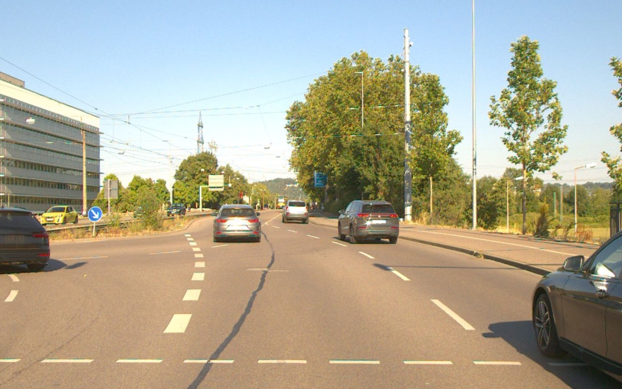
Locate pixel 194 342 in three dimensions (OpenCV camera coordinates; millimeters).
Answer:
(-1316, 1593, 8134)

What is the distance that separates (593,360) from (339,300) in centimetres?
570

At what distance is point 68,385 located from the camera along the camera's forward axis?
6.16m

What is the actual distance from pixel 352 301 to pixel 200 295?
2672 mm

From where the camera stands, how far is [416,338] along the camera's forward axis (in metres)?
8.31

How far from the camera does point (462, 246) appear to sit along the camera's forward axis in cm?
2376

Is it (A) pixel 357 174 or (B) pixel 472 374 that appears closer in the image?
(B) pixel 472 374

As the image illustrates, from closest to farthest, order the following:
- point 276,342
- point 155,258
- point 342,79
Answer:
point 276,342
point 155,258
point 342,79

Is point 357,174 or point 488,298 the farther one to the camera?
point 357,174

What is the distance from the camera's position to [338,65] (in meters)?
67.4

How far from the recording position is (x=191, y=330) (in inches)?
346

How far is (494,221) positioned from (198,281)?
26.4 metres

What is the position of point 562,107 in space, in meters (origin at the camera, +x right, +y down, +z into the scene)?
(11.33, -3.74, 32.40)

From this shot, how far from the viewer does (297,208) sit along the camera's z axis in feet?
175

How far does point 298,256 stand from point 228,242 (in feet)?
25.4

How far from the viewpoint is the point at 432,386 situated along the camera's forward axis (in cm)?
621

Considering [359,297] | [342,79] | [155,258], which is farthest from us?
[342,79]

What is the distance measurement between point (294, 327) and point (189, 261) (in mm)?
10462

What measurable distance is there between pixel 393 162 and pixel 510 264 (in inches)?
1616

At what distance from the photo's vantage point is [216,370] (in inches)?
269

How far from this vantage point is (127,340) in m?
8.27

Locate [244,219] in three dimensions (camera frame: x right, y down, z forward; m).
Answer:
(-2.51, 0.89, 27.17)
